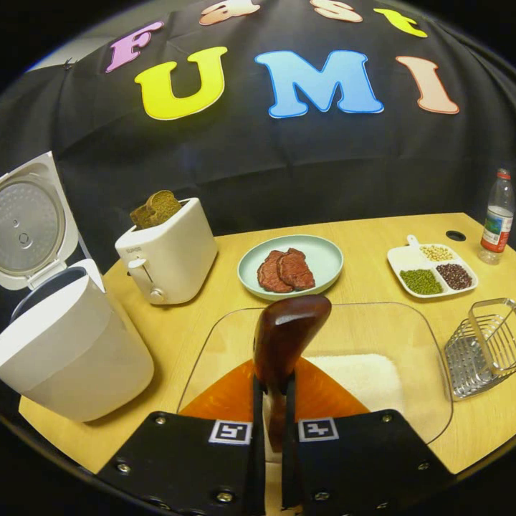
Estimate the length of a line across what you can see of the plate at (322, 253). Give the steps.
Physical size ≈ 21.6 cm
Opposite edges: (238, 275), (342, 257)
Apparent size = sqrt((342 - 238)^2 + (275 - 257)^2) = 106 px
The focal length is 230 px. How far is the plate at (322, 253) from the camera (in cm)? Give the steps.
Depth = focal length * physical size / apparent size = 230 * 21.6 / 106 = 46.9 cm
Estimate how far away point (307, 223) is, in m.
0.729
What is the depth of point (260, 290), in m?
0.432
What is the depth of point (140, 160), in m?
0.607
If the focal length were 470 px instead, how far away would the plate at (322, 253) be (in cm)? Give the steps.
Depth = focal length * physical size / apparent size = 470 * 21.6 / 106 = 95.8 cm
